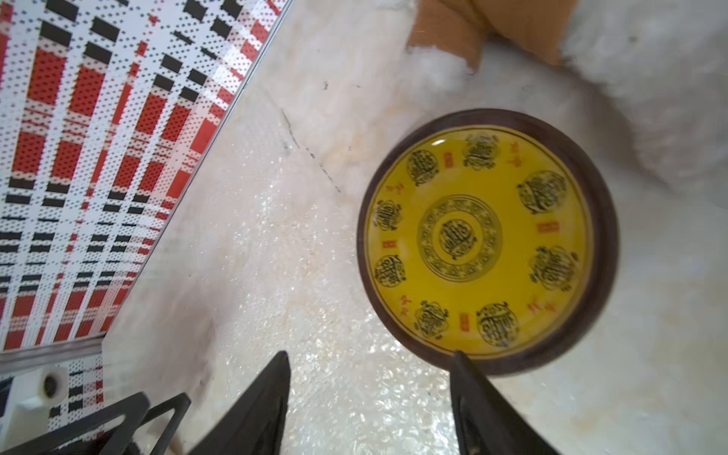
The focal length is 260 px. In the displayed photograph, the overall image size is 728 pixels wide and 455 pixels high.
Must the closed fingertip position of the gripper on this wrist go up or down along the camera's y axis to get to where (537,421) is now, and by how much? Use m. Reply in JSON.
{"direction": "down", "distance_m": 0.053}

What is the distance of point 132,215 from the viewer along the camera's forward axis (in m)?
0.491

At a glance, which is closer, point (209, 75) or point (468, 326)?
point (468, 326)

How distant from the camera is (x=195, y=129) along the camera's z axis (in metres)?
0.442

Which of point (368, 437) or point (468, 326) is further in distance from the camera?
point (368, 437)

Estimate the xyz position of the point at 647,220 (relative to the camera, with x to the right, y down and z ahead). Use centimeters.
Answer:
(14.3, -0.2, 12.8)

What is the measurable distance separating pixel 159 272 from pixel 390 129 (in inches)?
19.18

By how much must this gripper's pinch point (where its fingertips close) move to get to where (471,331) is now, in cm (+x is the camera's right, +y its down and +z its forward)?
(6.6, 1.1, 6.3)

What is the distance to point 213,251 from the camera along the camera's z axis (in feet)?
1.186

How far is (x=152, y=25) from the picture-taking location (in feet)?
1.064

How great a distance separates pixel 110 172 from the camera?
419mm

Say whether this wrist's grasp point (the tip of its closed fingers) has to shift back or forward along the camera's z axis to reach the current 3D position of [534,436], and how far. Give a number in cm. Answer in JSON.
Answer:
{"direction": "back", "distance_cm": 3.5}

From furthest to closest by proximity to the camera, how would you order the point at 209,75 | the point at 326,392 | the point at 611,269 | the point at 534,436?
the point at 209,75
the point at 326,392
the point at 611,269
the point at 534,436

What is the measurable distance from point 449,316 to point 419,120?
0.465 ft

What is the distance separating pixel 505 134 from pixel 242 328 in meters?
0.319

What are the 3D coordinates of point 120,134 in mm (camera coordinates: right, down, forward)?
(-374, -128, 389)

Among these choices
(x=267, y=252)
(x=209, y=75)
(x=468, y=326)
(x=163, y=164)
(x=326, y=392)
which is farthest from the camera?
(x=163, y=164)

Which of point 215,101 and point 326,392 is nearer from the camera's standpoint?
point 326,392

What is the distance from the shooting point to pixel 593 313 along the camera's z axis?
0.130 m

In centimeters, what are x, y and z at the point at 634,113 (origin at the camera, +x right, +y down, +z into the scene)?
(10.6, -4.1, 10.0)

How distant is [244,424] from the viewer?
62 millimetres

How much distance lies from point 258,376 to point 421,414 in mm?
145

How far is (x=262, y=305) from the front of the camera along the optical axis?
28.5 centimetres

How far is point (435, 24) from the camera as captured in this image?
149mm

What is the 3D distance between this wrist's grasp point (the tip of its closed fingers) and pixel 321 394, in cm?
16.1

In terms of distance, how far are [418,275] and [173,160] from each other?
1.627 ft

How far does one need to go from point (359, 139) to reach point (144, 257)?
0.600m
